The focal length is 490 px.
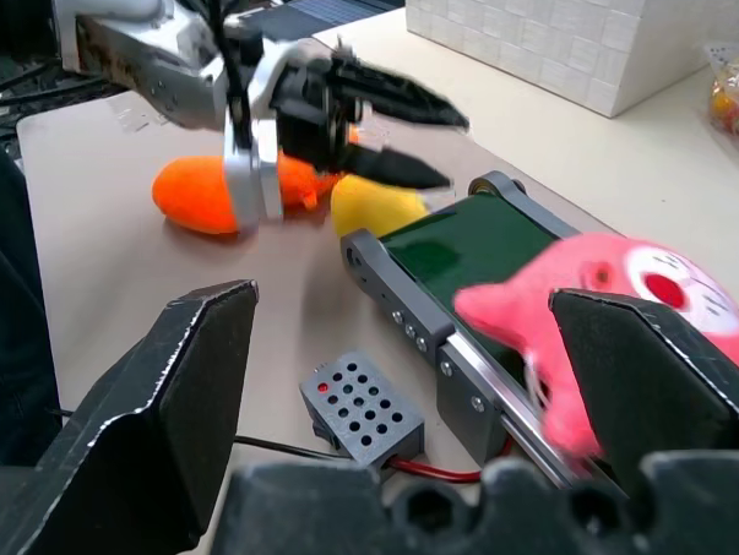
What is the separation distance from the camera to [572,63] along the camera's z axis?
47.2 centimetres

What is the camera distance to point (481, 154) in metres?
0.460

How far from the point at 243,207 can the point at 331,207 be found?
0.392ft

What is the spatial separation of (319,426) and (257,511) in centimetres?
20.9

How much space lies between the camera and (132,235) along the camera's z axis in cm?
39.9

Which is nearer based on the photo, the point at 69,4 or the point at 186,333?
the point at 186,333

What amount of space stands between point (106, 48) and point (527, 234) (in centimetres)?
25.3

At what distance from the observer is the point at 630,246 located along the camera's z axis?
0.202 m

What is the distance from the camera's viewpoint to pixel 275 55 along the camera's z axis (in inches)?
10.35

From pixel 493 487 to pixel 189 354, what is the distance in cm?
4.3

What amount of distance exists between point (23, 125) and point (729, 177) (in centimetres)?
72.5

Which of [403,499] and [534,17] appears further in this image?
[534,17]

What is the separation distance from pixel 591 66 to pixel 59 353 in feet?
1.677

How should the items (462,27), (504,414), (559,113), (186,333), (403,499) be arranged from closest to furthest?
(403,499) < (186,333) < (504,414) < (559,113) < (462,27)

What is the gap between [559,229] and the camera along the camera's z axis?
27.4 cm

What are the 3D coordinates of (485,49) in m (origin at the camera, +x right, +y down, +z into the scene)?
(0.136, -0.266, 0.560)

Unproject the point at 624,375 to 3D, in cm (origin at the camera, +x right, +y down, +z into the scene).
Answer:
(4.2, 1.6, 7.9)

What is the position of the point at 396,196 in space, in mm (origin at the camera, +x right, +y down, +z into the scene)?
(19, -58, 347)

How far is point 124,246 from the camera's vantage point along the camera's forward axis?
1.282 feet

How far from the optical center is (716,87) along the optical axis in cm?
45.8

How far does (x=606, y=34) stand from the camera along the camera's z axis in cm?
43.5

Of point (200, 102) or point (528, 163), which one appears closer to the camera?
point (200, 102)

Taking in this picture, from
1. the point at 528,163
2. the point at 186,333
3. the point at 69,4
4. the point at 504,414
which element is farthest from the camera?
the point at 528,163
